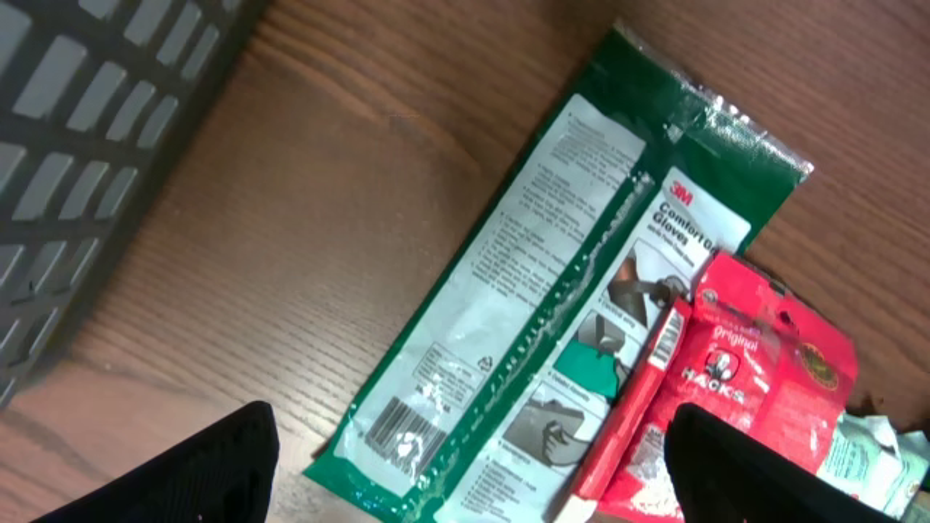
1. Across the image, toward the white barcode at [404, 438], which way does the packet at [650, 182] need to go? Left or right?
Left.
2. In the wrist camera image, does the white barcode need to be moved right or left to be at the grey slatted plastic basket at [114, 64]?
Left.
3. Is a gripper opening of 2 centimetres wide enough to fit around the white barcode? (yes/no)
No.
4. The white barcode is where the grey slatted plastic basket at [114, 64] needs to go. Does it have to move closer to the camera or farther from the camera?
Farther.
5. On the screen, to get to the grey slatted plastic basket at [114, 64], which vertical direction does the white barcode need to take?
Up.
